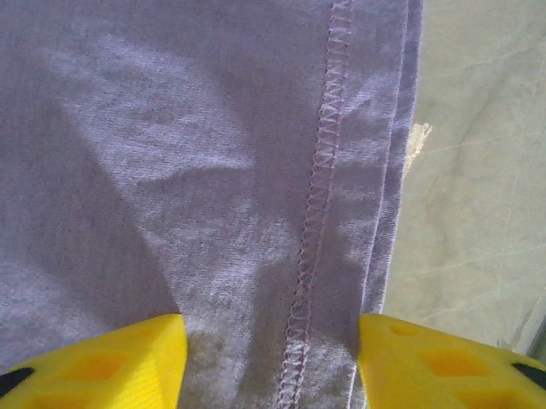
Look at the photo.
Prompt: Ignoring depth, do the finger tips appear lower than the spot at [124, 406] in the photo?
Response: no

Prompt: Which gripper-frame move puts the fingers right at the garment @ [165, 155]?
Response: 2.8 centimeters left; 4.6 centimeters up; 1.7 centimeters forward

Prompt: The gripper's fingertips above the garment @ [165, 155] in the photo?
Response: no

